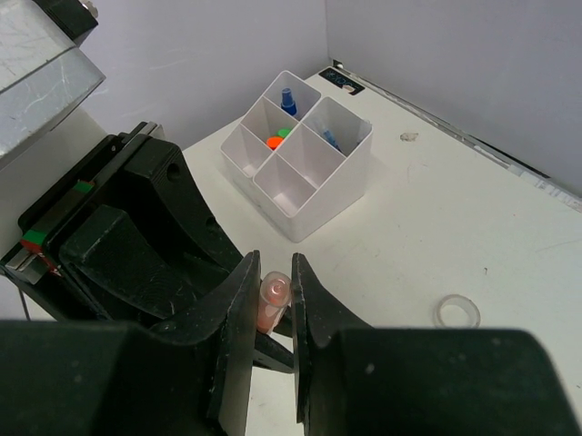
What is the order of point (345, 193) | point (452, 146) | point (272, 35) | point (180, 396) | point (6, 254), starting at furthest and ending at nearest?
point (272, 35) → point (452, 146) → point (345, 193) → point (6, 254) → point (180, 396)

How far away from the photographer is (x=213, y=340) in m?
0.062

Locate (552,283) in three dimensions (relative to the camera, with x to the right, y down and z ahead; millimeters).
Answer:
(317, 74, 428)

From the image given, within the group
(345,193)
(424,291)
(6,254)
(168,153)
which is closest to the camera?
(6,254)

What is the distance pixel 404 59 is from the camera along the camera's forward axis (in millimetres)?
646

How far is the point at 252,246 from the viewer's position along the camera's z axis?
1.674 feet

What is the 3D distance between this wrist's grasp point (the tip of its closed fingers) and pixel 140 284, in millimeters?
54

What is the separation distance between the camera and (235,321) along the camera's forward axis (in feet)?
0.263

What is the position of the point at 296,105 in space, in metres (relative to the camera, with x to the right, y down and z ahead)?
(0.007, -0.178, 0.539)

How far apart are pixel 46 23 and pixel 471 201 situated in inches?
20.80

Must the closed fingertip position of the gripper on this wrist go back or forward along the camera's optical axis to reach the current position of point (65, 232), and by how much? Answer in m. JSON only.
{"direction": "back", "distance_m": 0.046}

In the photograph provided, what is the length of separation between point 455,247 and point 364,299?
5.60 inches

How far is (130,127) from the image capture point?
0.632 m

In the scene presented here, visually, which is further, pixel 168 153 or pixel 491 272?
pixel 491 272

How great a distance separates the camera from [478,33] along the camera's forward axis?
51.2cm

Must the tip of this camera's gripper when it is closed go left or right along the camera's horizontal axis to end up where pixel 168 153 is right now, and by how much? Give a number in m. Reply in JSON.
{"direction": "left", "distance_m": 0.039}

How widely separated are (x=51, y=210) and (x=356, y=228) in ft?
1.416

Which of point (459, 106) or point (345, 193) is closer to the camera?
point (345, 193)

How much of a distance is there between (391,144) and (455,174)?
4.34 inches

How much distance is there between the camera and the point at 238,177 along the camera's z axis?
542 millimetres

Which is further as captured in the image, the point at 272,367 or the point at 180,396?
the point at 272,367

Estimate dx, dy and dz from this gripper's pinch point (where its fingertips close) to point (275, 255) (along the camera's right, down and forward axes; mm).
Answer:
(-16, 29, 349)

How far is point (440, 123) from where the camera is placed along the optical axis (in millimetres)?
596

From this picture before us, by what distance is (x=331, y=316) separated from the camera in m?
0.083

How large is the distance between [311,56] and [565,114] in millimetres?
499

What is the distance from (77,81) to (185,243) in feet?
0.253

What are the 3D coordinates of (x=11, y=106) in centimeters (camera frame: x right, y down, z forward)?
(-5.9, -2.5, 7.4)
